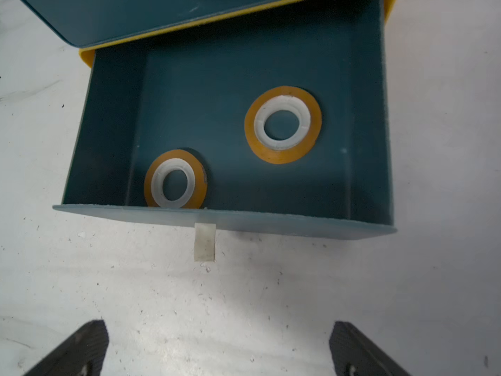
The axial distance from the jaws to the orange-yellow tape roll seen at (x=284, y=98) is 128 mm.
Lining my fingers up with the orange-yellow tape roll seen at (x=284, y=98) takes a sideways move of 47 mm to the right.
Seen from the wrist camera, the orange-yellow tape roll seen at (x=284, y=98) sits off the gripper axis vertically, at 73 mm up.
